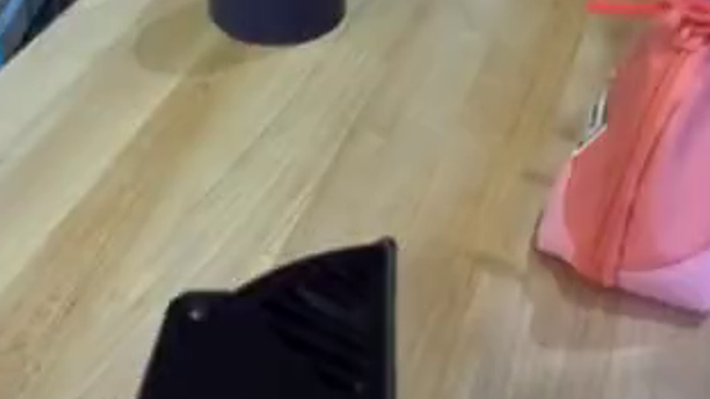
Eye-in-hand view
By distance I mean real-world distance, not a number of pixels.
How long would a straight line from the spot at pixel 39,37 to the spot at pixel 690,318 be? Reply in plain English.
From the spot at pixel 39,37 to the spot at pixel 690,318 it is 34.5 centimetres.
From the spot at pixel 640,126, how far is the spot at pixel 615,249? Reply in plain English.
Going straight from the spot at pixel 640,126 to the spot at pixel 615,249 covers 4.8 centimetres.
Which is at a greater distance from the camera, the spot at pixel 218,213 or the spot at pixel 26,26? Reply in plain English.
Between the spot at pixel 218,213 and the spot at pixel 26,26, the object deeper in the scene is the spot at pixel 26,26.
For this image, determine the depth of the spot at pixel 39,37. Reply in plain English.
The z-distance from the camera to the spot at pixel 39,37 is 44.2 centimetres.
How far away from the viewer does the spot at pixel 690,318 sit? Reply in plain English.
The camera is separated from the spot at pixel 690,318 by 32.1 centimetres.
